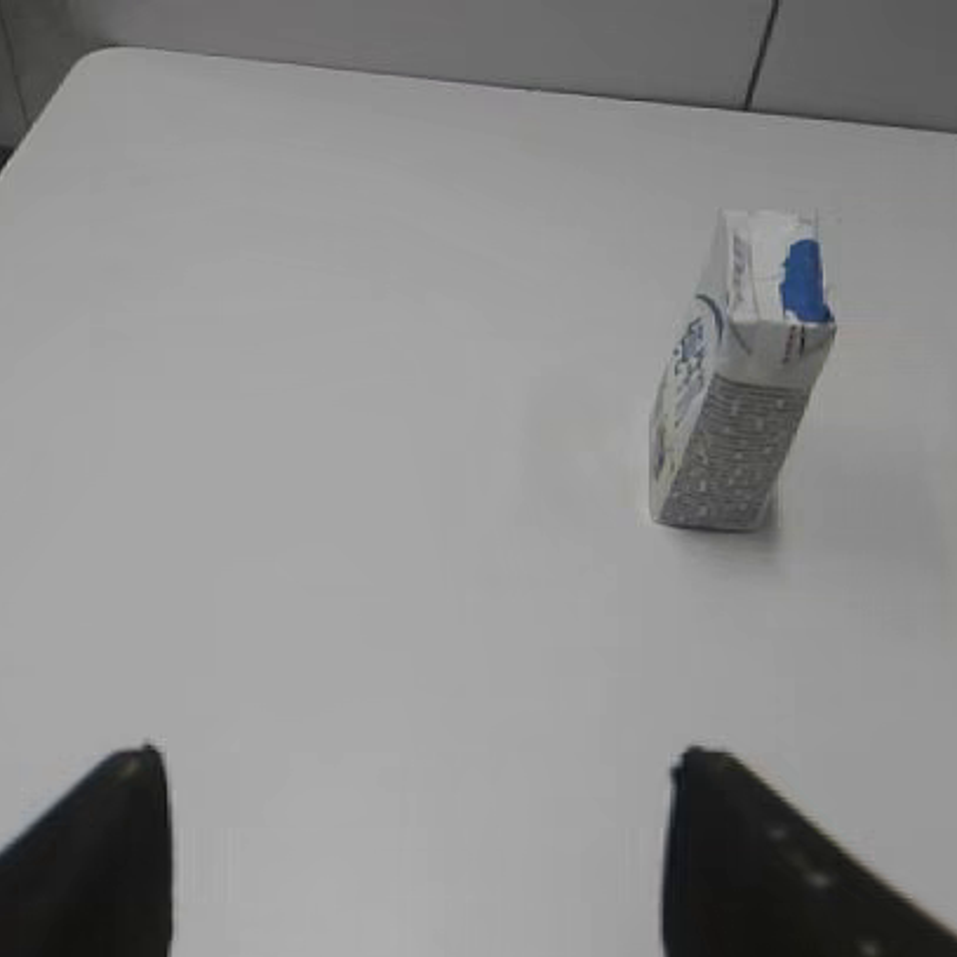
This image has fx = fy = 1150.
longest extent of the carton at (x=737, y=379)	11.8 centimeters
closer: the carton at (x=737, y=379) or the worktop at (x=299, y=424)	the carton
